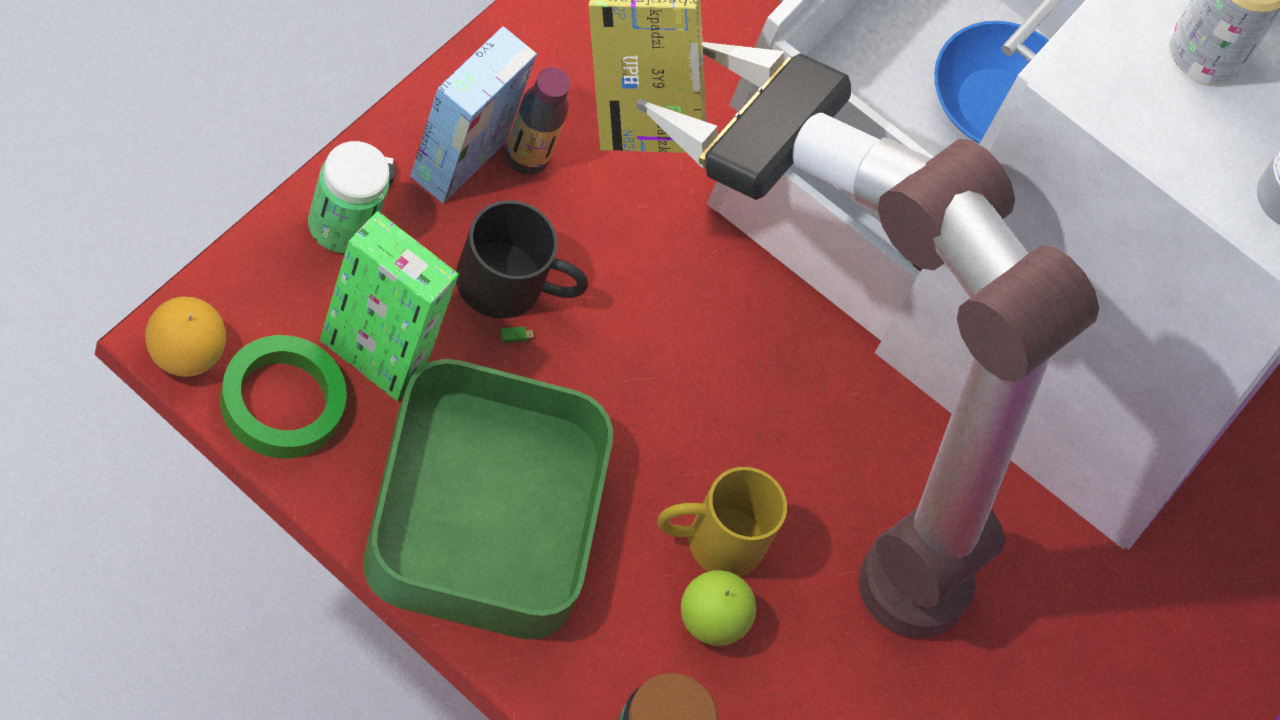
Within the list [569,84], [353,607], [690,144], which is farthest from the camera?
[353,607]

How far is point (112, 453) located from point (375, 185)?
0.891 m

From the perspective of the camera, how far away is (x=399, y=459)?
3475mm

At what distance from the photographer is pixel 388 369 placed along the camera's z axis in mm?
3470

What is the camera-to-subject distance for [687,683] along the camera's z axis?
3318 mm

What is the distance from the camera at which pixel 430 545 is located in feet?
11.302

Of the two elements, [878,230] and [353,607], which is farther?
[353,607]

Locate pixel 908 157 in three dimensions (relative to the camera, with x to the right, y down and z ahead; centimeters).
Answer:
(21.6, -16.3, 323.7)

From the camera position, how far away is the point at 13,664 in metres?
4.134

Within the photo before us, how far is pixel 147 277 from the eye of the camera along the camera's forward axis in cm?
436.3

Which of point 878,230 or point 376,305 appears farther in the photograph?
point 878,230

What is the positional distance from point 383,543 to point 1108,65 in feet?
2.439

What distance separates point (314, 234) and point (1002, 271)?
70.7 cm

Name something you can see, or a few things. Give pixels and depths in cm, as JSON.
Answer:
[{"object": "bin", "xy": [488, 499], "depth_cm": 347.5}]

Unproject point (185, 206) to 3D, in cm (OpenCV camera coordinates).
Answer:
(-49.9, -16.8, 441.1)

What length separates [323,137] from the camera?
176.56 inches

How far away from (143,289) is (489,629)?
1.065 meters

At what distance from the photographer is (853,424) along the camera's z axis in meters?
3.584
